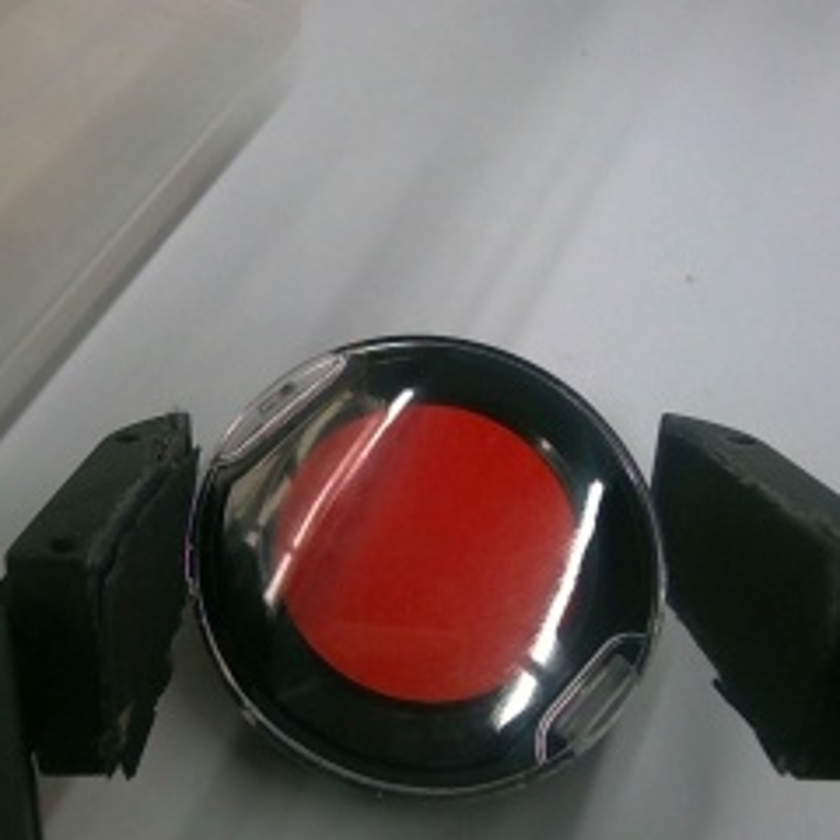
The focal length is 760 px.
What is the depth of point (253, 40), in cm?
17.3
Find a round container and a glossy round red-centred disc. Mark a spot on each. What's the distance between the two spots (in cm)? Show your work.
Round container: pixel (425, 572), depth ≈ 8.5 cm
Glossy round red-centred disc: pixel (425, 516), depth ≈ 8.8 cm
Gap across the image ≈ 0.6 cm
Depth gap = 8.8 − 8.5 = 0.3 cm
Total distance = √(gap across the image² + depth gap²) = √(0.6² + 0.3²) = 0.7 cm
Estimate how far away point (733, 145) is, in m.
0.160
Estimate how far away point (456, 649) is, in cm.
8.1
